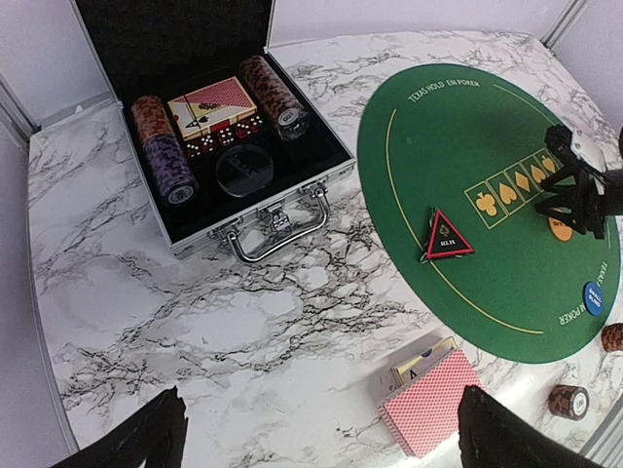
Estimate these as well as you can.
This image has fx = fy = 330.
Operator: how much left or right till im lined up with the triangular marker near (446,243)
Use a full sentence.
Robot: With respect to the gripper tips, the lateral displacement of the triangular marker near (446,243) is 5.4 inches to the right.
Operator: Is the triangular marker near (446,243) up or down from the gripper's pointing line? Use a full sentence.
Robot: To aim directly at the triangular marker near (446,243), the end effector must shift, in its own frame, down.
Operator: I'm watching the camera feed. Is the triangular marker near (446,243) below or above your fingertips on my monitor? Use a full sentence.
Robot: The triangular marker near (446,243) appears above the fingertips in the photo.
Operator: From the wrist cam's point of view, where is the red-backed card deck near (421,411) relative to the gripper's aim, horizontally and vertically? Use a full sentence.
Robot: The horizontal and vertical correction to target the red-backed card deck near (421,411) is 3.4 inches to the right and 5.8 inches down.
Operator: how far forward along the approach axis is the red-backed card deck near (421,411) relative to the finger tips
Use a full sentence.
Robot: Projected onto the approach axis, the distance from the fingertips to the red-backed card deck near (421,411) comes to 4.0 inches.
